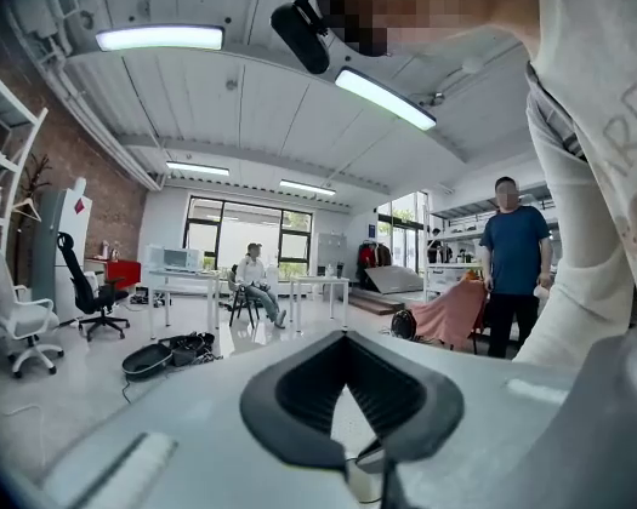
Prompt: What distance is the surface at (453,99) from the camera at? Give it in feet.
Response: ~4 ft.

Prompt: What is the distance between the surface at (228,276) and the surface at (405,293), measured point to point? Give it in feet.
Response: ~13 ft.

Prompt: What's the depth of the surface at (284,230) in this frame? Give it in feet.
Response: ~17 ft.

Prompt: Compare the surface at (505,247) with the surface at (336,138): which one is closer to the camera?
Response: The surface at (505,247).

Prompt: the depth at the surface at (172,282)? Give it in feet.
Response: ~10 ft.

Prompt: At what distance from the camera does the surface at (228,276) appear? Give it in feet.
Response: ~9 ft.

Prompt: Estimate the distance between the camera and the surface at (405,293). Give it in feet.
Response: ~14 ft.

